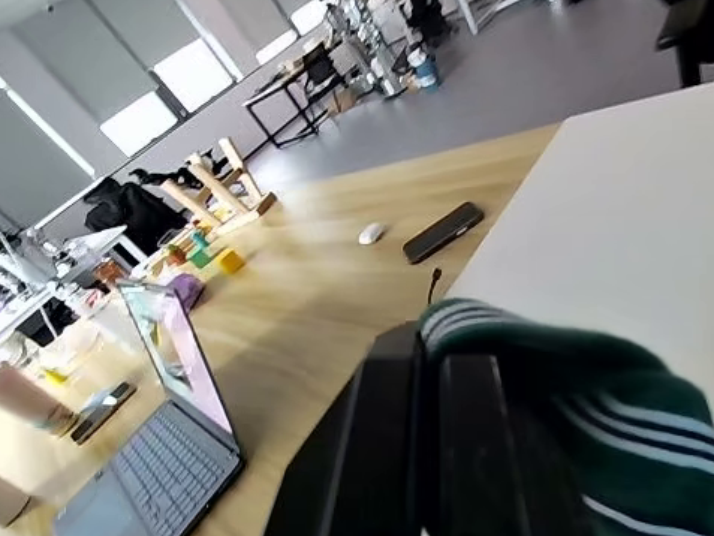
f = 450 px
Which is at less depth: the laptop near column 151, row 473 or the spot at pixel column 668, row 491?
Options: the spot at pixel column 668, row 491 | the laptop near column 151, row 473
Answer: the spot at pixel column 668, row 491
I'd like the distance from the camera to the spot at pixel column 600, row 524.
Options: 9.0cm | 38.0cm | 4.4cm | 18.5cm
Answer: 9.0cm
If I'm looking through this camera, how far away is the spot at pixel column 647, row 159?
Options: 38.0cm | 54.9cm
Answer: 54.9cm
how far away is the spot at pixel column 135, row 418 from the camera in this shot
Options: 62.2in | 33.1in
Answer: 33.1in
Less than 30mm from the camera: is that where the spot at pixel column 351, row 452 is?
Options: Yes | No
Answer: No
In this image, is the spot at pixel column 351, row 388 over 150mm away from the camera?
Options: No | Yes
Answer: No
